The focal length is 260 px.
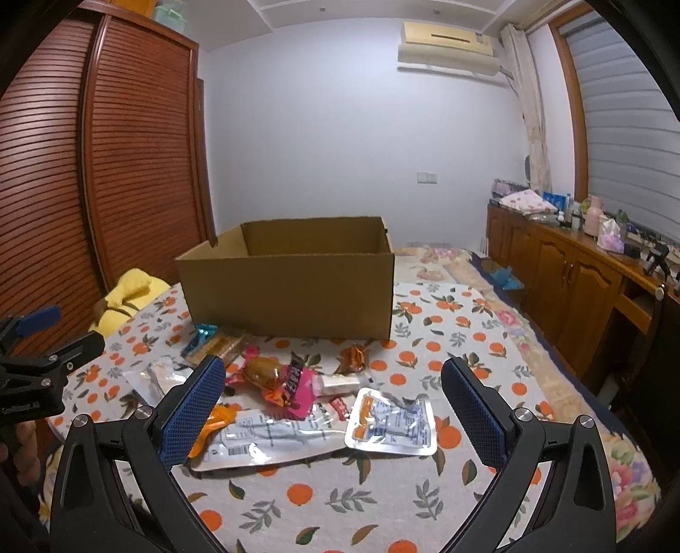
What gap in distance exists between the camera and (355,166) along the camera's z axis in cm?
202.0

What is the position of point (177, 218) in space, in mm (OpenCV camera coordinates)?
(-762, -308, 1097)

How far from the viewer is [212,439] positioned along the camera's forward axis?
18.6cm

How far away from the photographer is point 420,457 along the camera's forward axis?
183 millimetres

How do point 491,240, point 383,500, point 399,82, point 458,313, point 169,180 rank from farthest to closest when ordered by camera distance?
point 491,240 > point 399,82 > point 169,180 > point 458,313 > point 383,500

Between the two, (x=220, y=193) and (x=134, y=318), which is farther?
(x=220, y=193)

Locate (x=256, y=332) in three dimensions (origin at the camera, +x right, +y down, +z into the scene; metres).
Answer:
(-0.111, 0.073, 0.367)

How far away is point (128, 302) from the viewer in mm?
606

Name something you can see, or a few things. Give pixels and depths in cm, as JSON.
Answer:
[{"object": "brown-filled wrapper", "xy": [264, 371], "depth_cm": 25.7}]

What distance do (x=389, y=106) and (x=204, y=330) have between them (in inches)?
85.43

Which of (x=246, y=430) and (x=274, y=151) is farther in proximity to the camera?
(x=274, y=151)

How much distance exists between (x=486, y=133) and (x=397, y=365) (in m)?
2.354

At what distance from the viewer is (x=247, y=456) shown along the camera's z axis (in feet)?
0.586

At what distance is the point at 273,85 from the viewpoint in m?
1.763

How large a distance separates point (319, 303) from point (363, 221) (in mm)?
243

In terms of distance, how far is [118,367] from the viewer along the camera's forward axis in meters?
0.284

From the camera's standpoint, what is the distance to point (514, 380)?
9.53 inches

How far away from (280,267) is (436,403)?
237mm
